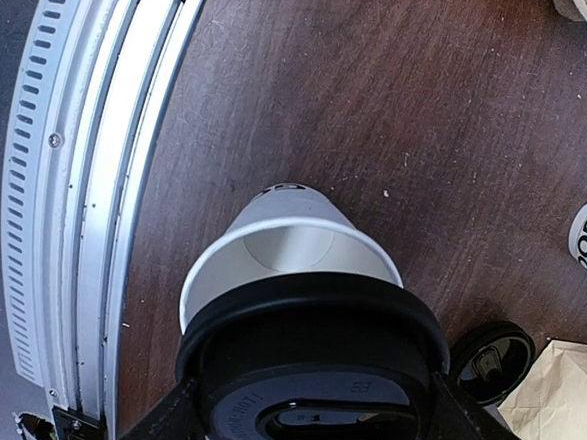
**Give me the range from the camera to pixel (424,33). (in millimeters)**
Around 186 mm

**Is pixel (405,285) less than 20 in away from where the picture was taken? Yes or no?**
Yes

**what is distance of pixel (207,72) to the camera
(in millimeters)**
Around 192 mm

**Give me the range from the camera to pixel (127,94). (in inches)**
Around 7.6 in

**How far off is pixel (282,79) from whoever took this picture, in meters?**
Around 0.195 m

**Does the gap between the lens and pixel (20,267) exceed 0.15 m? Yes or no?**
Yes

